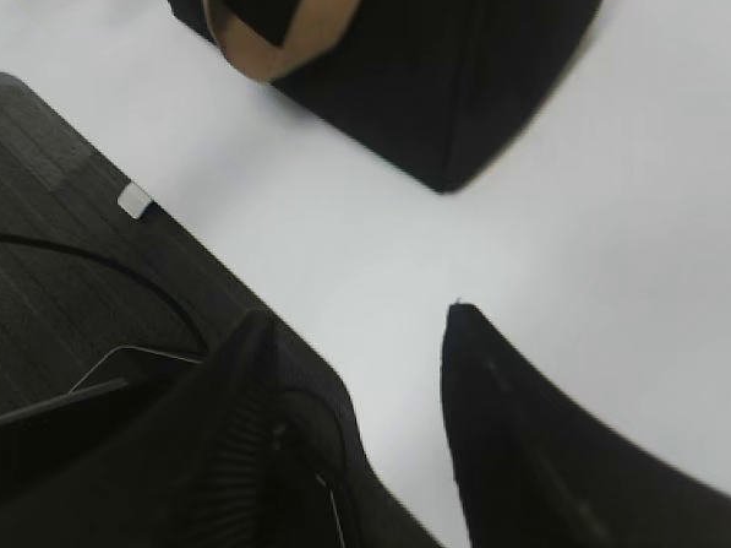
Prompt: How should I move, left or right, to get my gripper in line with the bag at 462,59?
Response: To line up with the bag at 462,59, the gripper must shift right.

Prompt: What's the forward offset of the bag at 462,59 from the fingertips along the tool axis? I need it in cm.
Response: In the gripper's forward direction, the gap from the tips to the bag at 462,59 measures 17.7 cm.

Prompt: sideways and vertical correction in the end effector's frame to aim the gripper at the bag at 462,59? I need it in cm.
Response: In gripper coordinates, pointing the fingers straight at the bag at 462,59 calls for a shift of 4.9 cm to the right and 3.2 cm up.

